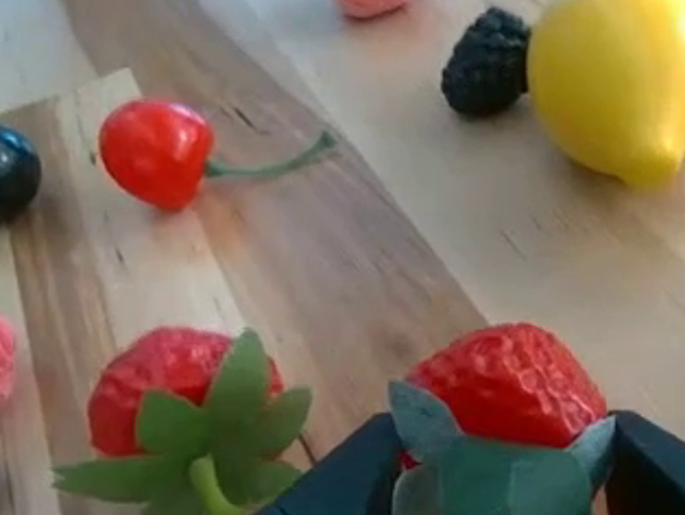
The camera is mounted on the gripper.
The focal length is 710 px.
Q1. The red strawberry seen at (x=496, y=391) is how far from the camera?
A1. 3.8 inches

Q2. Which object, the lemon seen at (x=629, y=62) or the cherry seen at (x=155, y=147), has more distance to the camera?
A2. the cherry

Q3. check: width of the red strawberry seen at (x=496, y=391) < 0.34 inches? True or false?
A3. false

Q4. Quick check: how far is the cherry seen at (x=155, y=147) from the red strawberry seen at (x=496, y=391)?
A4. 4.4 inches

